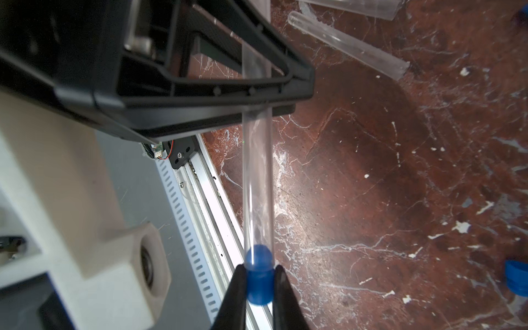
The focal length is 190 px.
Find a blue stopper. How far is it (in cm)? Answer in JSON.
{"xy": [259, 263], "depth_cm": 8.5}
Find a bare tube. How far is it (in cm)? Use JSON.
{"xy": [365, 53], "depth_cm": 19.8}
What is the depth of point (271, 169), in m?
0.09
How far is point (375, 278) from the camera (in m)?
0.20
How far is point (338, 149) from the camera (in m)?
0.21
